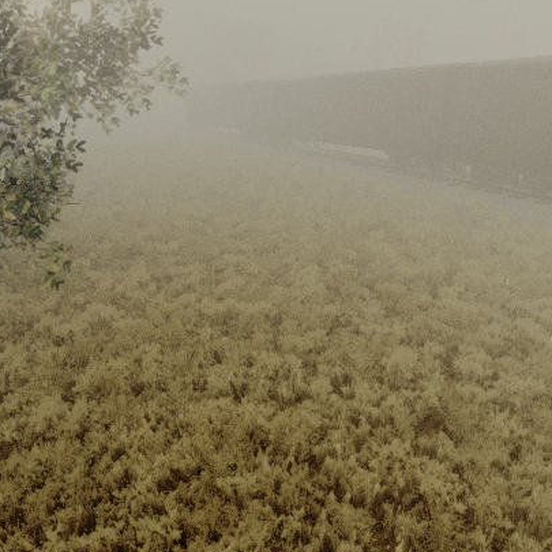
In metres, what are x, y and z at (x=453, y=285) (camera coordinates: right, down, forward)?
(4.24, 0.21, 10.71)

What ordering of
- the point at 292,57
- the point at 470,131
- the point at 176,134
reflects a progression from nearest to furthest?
1. the point at 470,131
2. the point at 176,134
3. the point at 292,57

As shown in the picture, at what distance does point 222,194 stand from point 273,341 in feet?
41.0

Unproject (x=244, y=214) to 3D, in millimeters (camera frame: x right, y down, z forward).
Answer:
(-1198, -2302, 16077)

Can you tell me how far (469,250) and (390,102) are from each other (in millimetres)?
11816

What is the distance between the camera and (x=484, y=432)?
20.0ft

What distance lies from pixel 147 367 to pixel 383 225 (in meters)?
10.3

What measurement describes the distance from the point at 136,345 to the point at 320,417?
3783 millimetres

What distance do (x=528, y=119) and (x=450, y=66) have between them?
4.60 metres

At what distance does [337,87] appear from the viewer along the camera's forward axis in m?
24.8

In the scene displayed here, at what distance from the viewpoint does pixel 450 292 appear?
9757mm

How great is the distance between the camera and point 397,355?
7.47m

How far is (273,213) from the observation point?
1595cm

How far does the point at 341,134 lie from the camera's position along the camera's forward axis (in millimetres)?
25265

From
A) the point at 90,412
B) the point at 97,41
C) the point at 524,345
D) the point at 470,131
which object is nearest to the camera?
the point at 90,412

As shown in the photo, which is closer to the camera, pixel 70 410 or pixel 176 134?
pixel 70 410

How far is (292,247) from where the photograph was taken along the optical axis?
13448 millimetres

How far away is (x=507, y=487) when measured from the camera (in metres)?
5.37

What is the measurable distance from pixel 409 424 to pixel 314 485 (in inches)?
60.7

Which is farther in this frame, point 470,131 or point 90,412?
point 470,131

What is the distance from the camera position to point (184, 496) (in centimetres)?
542

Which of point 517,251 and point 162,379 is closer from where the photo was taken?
point 162,379

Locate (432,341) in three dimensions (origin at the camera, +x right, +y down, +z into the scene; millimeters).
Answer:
(2861, 1187, 8186)
